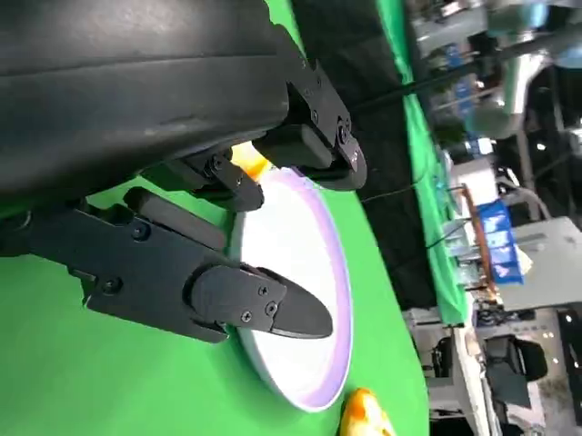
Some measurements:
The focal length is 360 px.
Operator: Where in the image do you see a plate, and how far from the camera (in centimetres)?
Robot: (296, 272), 32.9 centimeters
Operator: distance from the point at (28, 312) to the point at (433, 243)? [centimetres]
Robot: approx. 92.9 centimeters
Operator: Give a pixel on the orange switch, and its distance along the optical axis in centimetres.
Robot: I can't spot any orange switch.
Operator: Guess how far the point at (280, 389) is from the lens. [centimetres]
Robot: approx. 22.5 centimeters
